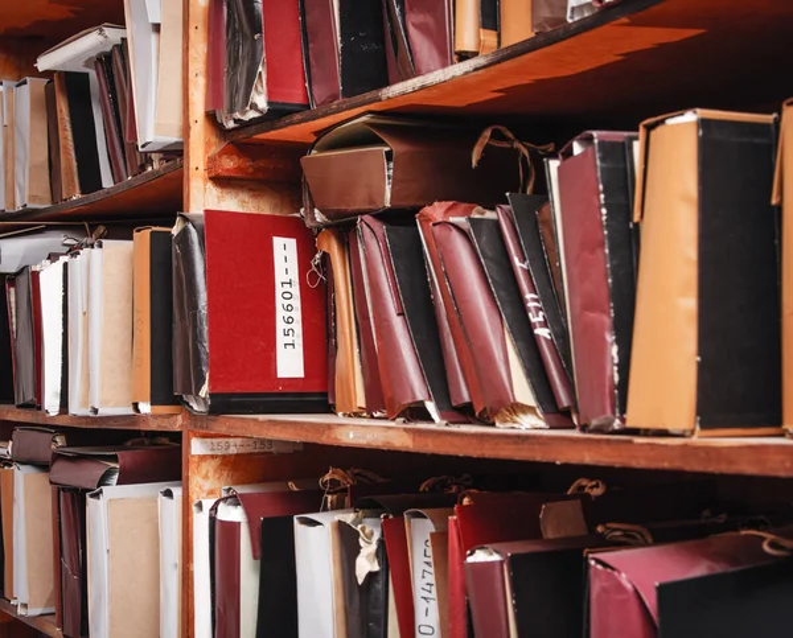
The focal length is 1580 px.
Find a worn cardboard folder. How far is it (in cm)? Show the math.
Position in the image: (706, 278)
Edge pixels: (706, 433), (709, 111)
Size in the image = √((709 - 706)² + (433 - 111)²) = 322 px
Physical size ≈ 32.5 cm
Distance from the camera = focal length × physical size / size in the image = 1580 × 32.5 / 322 = 159.5 cm
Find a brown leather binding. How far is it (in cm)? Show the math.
Position in the image: (403, 168)
Edge pixels: (303, 168), (517, 168)
Size in the image = 517 - 303 = 214 px
Physical size ≈ 28.0 cm
Distance from the camera = focal length × physical size / size in the image = 1580 × 28.0 / 214 = 206.7 cm
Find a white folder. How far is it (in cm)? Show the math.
Position in the image: (110, 328)
Edge pixels: (110, 414), (111, 241)
Size in the image = √((111 - 110)² + (414 - 241)²) = 173 px
Physical size ≈ 27.8 cm
Distance from the camera = focal length × physical size / size in the image = 1580 × 27.8 / 173 = 253.9 cm
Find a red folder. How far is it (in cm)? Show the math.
Position in the image: (254, 311)
Edge pixels: (249, 214), (275, 392)
Size in the image = √((275 - 249)² + (392 - 214)²) = 180 px
Physical size ≈ 26.0 cm
Distance from the camera = focal length × physical size / size in the image = 1580 × 26.0 / 180 = 228.2 cm
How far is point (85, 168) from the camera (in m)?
3.02
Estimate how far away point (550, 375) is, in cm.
181.1
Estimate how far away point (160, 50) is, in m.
2.48
